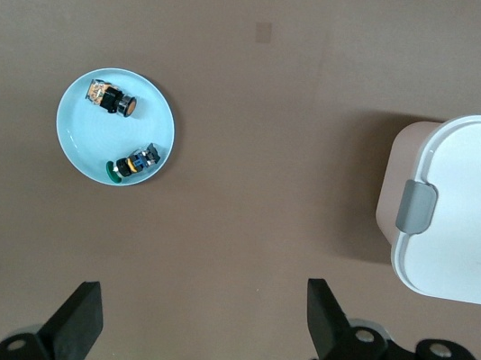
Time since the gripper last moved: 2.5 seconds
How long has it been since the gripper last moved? It has been 2.5 seconds since the gripper last moved.
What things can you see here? There is a round plate with two small switch-like parts on it, a lidded container, and two black gripper fingers.
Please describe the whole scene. A light blue plate holding two small switch-like parts sits at the upper left of a plain brownish surface. A pale container with a white lid and a grey clip is partly in view on the right. Two black gripper fingers reach in from the bottom edge.
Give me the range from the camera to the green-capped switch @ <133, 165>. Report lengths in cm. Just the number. 53.2
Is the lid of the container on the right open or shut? Shut
